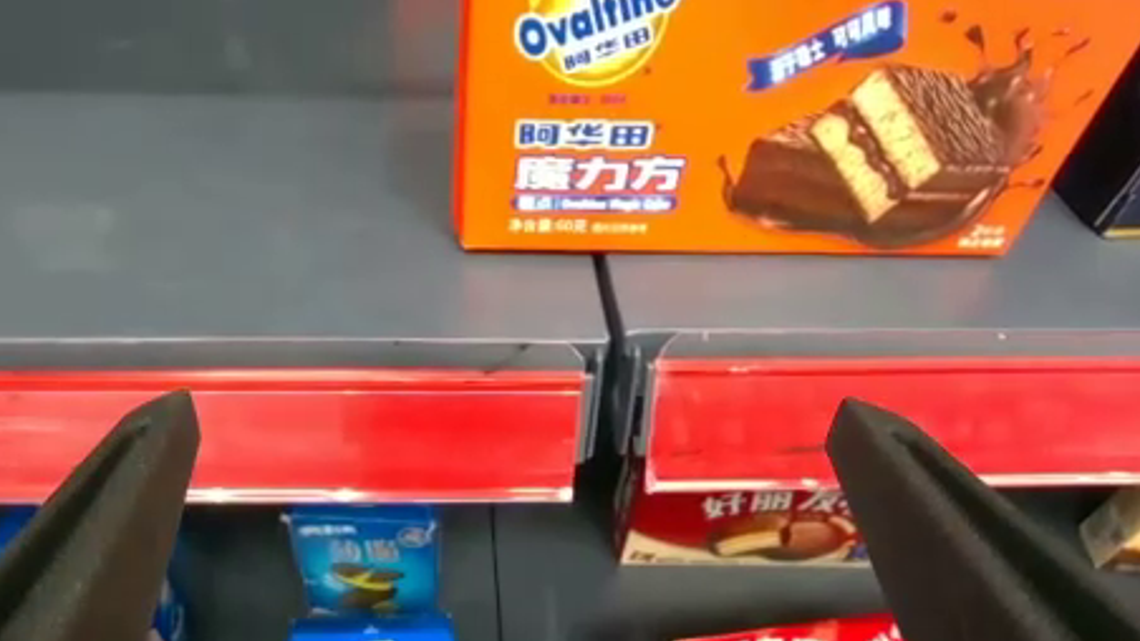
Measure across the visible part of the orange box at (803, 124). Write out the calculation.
True size ~ 17.9 cm
Edges: (457, 124), (1085, 124)
Size in the image = 1085 - 457 = 628 px
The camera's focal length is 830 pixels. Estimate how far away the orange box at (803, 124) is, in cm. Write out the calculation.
Distance = focal length * true size / size in the image = 830 * 17.9 / 628 = 23.7 cm
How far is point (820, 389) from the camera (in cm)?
24.5
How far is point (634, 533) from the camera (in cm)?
64.5
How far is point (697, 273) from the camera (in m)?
0.26
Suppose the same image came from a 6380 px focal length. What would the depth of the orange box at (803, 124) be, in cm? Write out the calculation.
Distance = focal length * true size / size in the image = 6380 * 17.9 / 628 = 181.9 cm
